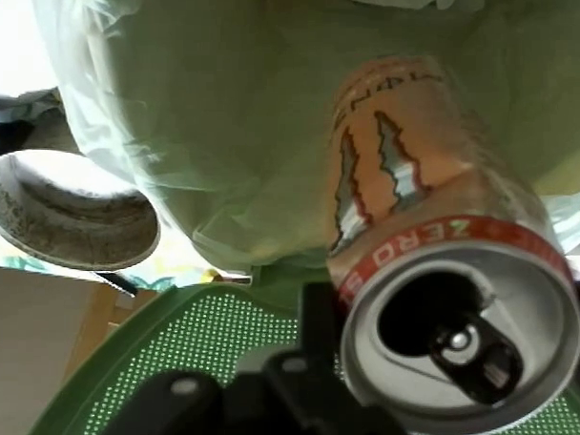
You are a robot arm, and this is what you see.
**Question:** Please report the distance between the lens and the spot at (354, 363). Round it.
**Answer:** The camera is 16cm from the spot at (354, 363).

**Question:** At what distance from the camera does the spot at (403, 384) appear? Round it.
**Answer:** 16cm or so.

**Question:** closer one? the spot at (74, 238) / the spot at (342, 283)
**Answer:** That's the spot at (342, 283).

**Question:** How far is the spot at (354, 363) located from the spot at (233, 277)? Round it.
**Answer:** Close to 24cm.

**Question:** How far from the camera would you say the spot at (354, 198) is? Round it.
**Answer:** It's about 18cm away.

